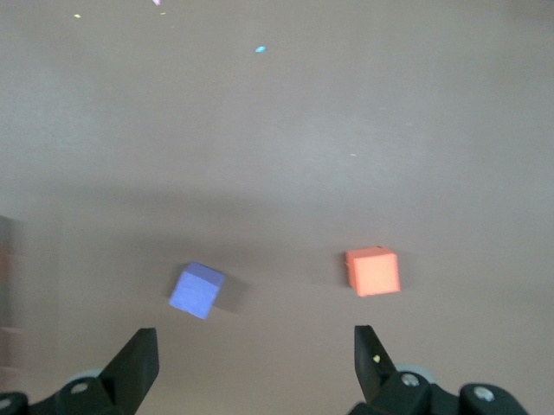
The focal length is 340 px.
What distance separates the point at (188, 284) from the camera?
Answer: That's 50.5 cm.
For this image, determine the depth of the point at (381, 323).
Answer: 57.2 cm from the camera.
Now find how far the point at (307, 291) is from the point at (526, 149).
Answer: Roughly 42.8 cm.
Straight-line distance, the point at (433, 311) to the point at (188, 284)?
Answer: roughly 41.1 cm
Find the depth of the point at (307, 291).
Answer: About 56.6 cm.
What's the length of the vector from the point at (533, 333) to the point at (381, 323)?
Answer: About 26.5 cm, straight-line.
